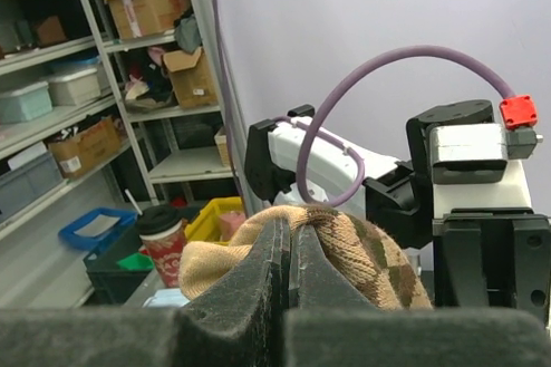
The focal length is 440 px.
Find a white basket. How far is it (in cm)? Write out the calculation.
Location: (77, 87)
Opposite edges: (51, 93), (98, 82)
Span in pixels = √((98 − 51)² + (93 − 82)²) = 48 px
True span ≈ 24.7 cm
Distance from the camera = focal length × true span ÷ span in pixels = 440 × 24.7 ÷ 48 = 226.4 cm
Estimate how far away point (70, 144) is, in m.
2.184
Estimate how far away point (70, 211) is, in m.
2.524
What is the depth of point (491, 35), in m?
0.663
